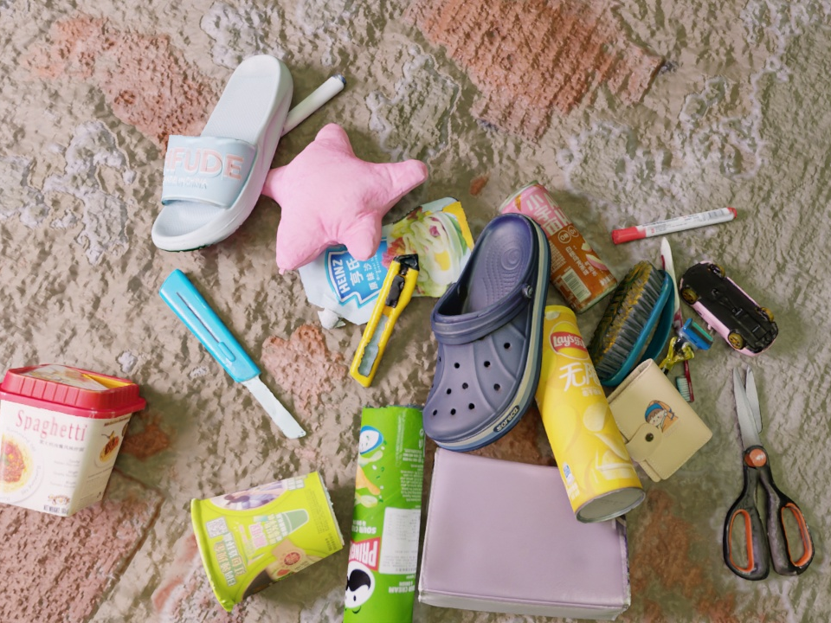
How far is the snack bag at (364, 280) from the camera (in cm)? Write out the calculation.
Edge pixels: (310, 303), (470, 230)
Actual span across the view ≈ 19.1 cm
Span in the image = √((470 - 310)² + (303 - 230)²) = 176 px
Focal length ≈ 790 px
Distance from the camera = focal length × actual span / span in the image = 790 × 19.1 / 176 = 85.7 cm
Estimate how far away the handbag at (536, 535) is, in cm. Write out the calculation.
Edge pixels: (423, 541), (627, 541)
Actual span across the view ≈ 20.2 cm
Span in the image = 627 - 423 = 204 px
Distance from the camera = focal length × actual span / span in the image = 790 × 20.2 / 204 = 78.2 cm
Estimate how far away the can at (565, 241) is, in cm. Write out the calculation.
Edge pixels: (513, 193), (598, 302)
Actual span across the view ≈ 15.0 cm
Span in the image = √((598 - 513)² + (302 - 193)²) = 138 px
Distance from the camera = focal length × actual span / span in the image = 790 × 15.0 / 138 = 85.9 cm
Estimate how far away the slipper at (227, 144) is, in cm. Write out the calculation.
Edge pixels: (254, 55), (187, 250)
Actual span across the view ≈ 21.7 cm
Span in the image = √((254 - 187)² + (250 - 55)²) = 206 px
Distance from the camera = focal length × actual span / span in the image = 790 × 21.7 / 206 = 83.2 cm
